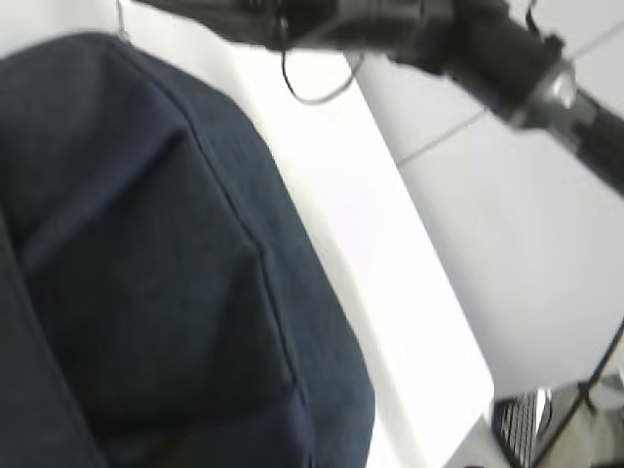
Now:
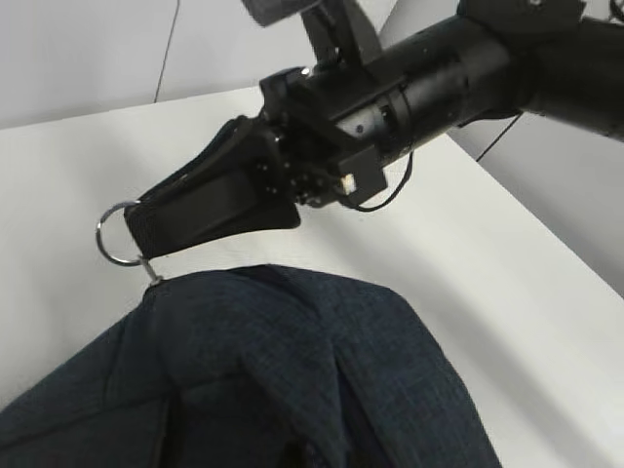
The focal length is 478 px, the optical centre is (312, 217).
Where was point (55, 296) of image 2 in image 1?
out of view
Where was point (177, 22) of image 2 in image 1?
out of view
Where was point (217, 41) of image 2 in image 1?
out of view
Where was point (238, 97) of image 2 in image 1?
out of view
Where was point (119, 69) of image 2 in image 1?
out of view
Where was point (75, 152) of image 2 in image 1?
out of view
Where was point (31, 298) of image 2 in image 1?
out of view
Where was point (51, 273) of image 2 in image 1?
out of view
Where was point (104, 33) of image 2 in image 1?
out of view
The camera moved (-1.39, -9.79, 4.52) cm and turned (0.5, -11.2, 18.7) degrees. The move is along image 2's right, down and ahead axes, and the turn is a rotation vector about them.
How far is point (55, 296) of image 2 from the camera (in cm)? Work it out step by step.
In image 1: out of view, so can't triangulate
Estimated depth ≈ 35.5 cm
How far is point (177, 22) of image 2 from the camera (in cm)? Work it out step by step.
In image 1: out of view, so can't triangulate
Estimated depth ≈ 44.2 cm
